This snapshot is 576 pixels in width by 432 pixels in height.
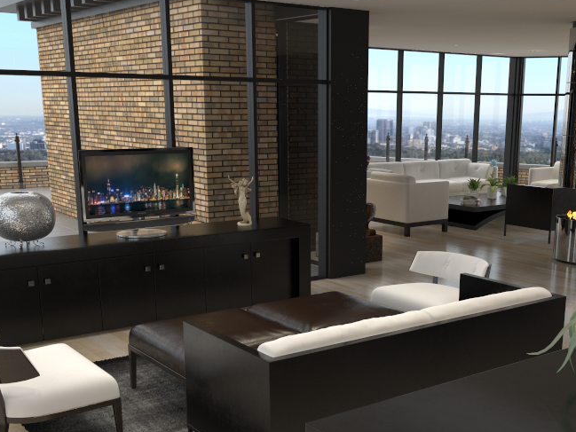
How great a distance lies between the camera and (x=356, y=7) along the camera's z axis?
26.2 ft

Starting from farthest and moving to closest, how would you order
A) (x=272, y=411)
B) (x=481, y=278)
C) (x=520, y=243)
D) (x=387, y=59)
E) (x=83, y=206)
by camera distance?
1. (x=387, y=59)
2. (x=520, y=243)
3. (x=83, y=206)
4. (x=481, y=278)
5. (x=272, y=411)

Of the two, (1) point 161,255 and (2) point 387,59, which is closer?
(1) point 161,255

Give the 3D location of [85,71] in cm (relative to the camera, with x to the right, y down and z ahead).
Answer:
(-166, -117, 681)

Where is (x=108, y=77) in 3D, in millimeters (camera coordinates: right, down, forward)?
(-1485, -1137, 6867)

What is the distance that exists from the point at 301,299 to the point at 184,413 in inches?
50.0

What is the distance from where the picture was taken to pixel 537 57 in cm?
1524

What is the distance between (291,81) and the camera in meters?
7.87

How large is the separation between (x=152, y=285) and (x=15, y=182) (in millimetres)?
1353

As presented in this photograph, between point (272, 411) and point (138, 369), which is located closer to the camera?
point (272, 411)

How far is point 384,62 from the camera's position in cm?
1366

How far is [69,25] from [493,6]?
3.89 meters

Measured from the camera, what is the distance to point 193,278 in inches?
266

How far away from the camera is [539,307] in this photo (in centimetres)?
428

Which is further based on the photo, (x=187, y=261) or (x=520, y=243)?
(x=520, y=243)

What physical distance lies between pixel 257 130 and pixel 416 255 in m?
2.30

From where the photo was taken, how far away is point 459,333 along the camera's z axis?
12.9 ft

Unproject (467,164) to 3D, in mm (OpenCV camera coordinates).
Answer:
(3329, -955, 14547)

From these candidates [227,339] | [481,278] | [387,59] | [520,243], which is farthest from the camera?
[387,59]

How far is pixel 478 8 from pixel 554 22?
166cm

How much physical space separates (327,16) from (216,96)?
1450 millimetres

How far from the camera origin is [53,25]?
6640 millimetres

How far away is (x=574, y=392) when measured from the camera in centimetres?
201
